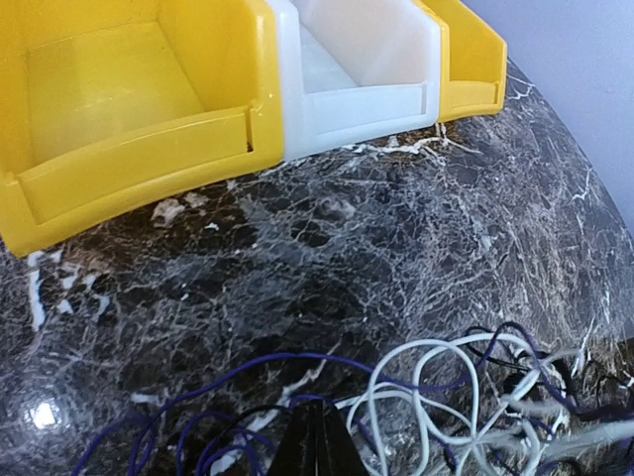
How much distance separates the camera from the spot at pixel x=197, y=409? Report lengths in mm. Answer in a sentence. From the viewpoint of this photo, the spot at pixel x=197, y=409 is 116 mm away.
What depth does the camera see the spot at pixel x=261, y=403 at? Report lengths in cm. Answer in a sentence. The range from the camera to the spot at pixel x=261, y=403 is 12.6 cm.
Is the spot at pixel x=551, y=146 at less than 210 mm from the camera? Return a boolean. false
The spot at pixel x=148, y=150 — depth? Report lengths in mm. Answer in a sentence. The estimated depth of the spot at pixel x=148, y=150 from the camera is 111 mm.
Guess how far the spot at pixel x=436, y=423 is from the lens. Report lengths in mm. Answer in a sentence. The distance between the lens and the spot at pixel x=436, y=423 is 146 mm.
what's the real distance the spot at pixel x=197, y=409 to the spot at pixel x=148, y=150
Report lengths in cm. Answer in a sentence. Measured point to point, the spot at pixel x=197, y=409 and the spot at pixel x=148, y=150 are 9.9 cm apart.
